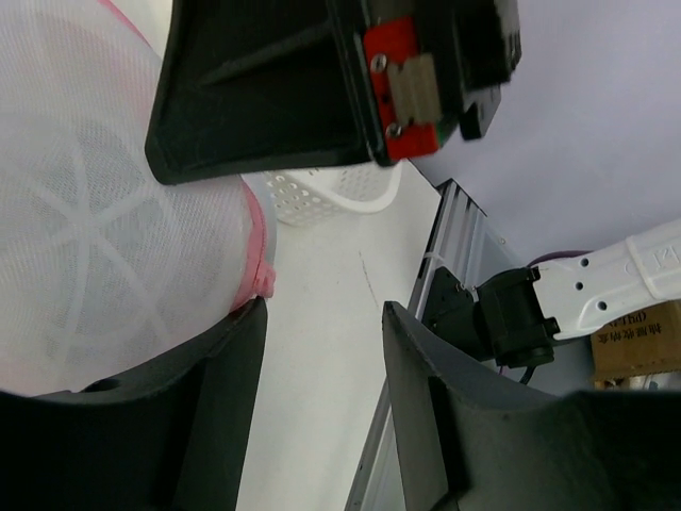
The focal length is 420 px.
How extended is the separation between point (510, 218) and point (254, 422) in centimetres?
53.8

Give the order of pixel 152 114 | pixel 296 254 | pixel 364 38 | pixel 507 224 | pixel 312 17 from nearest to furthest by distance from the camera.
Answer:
pixel 364 38 → pixel 312 17 → pixel 152 114 → pixel 296 254 → pixel 507 224

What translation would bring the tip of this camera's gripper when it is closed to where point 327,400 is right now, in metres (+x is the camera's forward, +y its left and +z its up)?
(0.208, 0.004, -0.105)

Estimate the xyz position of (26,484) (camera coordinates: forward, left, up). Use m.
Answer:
(0.042, 0.032, -0.023)

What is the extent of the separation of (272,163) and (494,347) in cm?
34.9

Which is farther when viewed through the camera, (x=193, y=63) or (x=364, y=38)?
(x=193, y=63)

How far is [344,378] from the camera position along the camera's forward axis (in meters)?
0.38

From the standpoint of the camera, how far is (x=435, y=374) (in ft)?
0.27

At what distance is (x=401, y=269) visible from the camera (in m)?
0.49

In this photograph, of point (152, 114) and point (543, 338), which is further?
point (543, 338)

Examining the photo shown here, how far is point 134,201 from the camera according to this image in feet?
0.41

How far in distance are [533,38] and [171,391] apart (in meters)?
0.57

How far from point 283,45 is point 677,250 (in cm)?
32.7

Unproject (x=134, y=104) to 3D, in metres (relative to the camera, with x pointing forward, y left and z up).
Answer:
(0.120, 0.059, 0.044)

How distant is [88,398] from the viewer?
0.203ft

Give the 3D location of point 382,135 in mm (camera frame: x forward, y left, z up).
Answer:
(67, -7, 20)

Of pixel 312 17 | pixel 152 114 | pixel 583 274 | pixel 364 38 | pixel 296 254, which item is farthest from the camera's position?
pixel 296 254

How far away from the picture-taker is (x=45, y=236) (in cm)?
12.8

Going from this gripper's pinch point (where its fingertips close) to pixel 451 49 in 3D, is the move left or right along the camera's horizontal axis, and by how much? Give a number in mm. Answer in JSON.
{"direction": "right", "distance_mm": 21}

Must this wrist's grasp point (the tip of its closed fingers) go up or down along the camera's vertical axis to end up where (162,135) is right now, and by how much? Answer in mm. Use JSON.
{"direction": "up", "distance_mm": 52}

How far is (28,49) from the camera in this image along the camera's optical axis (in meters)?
0.11

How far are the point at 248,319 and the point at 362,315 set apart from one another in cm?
30.8

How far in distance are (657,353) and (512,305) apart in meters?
0.45

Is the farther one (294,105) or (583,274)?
(583,274)

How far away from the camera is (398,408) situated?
0.363 ft

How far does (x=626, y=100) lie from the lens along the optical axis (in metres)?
0.50

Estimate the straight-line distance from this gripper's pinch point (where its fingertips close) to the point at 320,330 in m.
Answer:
0.24
